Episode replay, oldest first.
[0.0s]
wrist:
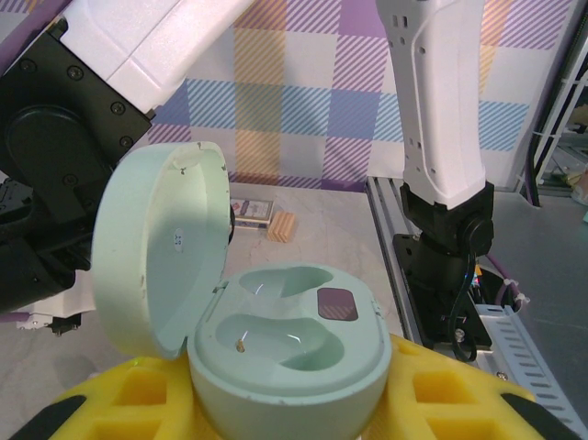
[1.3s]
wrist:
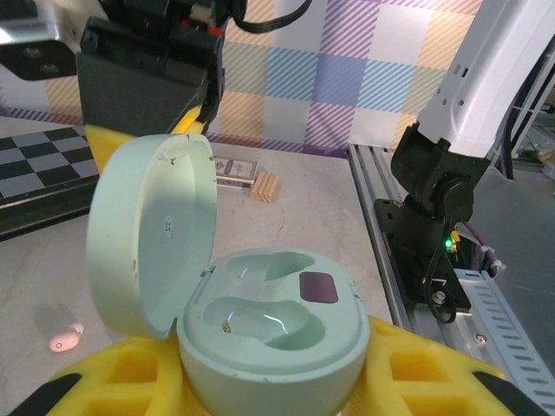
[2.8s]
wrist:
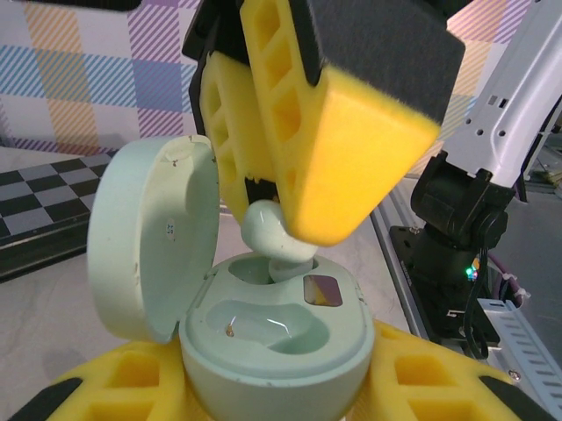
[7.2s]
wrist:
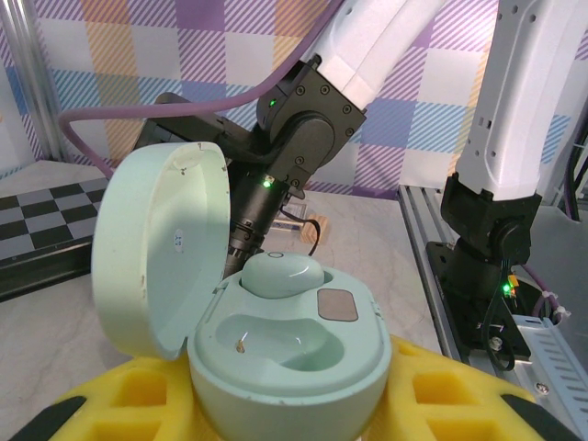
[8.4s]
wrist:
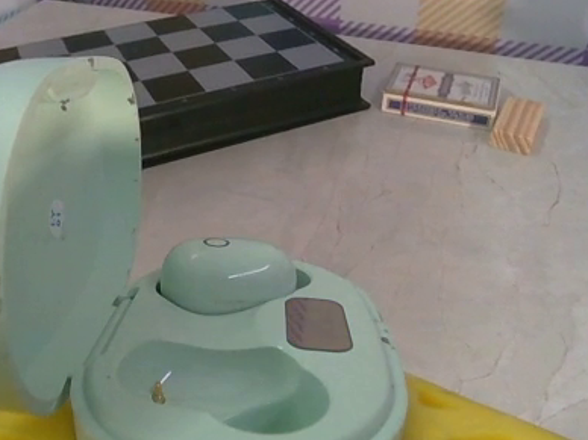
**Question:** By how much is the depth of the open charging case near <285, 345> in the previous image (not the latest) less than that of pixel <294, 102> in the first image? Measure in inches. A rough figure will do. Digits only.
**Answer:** 23

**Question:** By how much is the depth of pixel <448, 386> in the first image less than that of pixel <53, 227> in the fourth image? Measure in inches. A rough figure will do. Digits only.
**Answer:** 15

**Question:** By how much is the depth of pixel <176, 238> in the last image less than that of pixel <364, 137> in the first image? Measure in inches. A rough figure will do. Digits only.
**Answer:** 12

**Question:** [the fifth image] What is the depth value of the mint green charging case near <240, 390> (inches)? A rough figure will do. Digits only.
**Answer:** 3

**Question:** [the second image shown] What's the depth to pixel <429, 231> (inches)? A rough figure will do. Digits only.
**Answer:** 15

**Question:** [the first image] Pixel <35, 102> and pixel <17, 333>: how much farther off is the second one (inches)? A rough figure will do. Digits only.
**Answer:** 8

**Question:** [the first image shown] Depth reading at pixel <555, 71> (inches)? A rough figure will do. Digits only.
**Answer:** 24

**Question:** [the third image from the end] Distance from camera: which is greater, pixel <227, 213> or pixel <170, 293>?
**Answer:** pixel <227, 213>

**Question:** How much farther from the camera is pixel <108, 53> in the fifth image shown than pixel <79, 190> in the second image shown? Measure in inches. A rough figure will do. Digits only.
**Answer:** 3

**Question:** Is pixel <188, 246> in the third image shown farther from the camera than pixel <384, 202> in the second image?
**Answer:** nope

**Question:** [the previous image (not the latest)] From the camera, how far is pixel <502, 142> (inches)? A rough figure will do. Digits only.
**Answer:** 13

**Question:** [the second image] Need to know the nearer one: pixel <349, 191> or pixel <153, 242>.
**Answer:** pixel <153, 242>

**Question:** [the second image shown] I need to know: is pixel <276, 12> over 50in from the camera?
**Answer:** nope

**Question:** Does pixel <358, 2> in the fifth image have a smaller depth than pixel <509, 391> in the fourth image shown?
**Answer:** nope

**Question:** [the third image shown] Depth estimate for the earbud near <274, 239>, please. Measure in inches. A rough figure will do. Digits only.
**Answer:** 3

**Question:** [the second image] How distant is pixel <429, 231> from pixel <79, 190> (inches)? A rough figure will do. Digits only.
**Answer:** 16

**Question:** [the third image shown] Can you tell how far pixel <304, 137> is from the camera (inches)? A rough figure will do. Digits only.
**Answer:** 3

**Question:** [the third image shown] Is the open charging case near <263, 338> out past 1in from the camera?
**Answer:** yep

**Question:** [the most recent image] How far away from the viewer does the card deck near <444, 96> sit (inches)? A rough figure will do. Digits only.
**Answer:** 19

